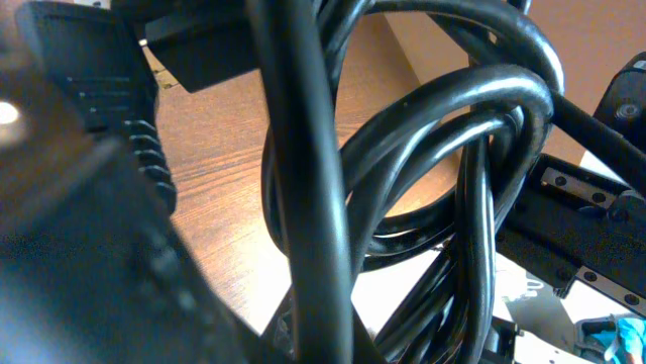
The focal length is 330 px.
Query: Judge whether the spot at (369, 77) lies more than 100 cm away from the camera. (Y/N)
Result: N
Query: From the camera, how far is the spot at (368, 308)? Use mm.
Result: 497 mm
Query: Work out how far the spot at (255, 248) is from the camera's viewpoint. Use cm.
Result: 40.6 cm
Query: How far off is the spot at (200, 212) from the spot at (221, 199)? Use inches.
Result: 1.2 in
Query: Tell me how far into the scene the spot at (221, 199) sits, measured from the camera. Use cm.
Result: 39.6 cm
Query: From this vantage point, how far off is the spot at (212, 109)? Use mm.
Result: 430 mm
